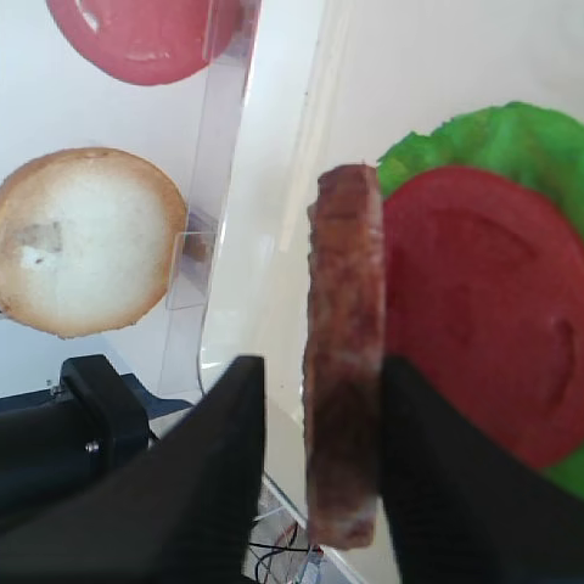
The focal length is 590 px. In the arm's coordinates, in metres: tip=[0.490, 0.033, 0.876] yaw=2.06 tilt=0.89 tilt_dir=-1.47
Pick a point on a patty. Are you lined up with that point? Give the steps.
Patty: at (344, 365)
Spot straight below the gripper: (472, 358)
Offset right in the picture ≈ 0.015 m (measured in the arm's xy plane; from this camera angle, the point appears left of the landing spot)
Offset up in the picture ≈ 0.010 m
Picture right, in the arm's axes = (cos(yaw), sin(yaw)) = (cos(2.06), sin(2.06)) = (-0.470, 0.883)
Picture up, in the arm's axes = (-sin(yaw), cos(yaw)) = (-0.883, -0.470)
Move = offset right * picture right + offset up * picture up = 0.015 * (-0.470, 0.883) + 0.010 * (-0.883, -0.470) = (-0.016, 0.009) m
Goal = tip + move = (0.490, 0.033) + (-0.016, 0.009) = (0.474, 0.042) m
Distance to move = sqrt((-0.016)^2 + 0.009^2) = 0.018 m
Lined up (within 0.02 m)? 0.018 < 0.02, so yes
